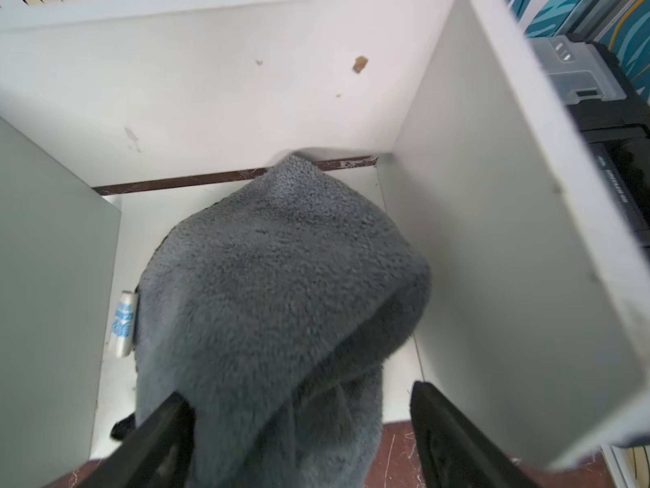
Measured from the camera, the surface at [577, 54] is 35 centimeters away.
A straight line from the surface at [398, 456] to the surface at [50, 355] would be 39 centimeters long.
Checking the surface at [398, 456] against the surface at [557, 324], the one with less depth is the surface at [557, 324].
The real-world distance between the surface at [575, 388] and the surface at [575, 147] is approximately 5 centimeters.
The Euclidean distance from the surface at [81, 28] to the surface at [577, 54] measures 49 centimeters.
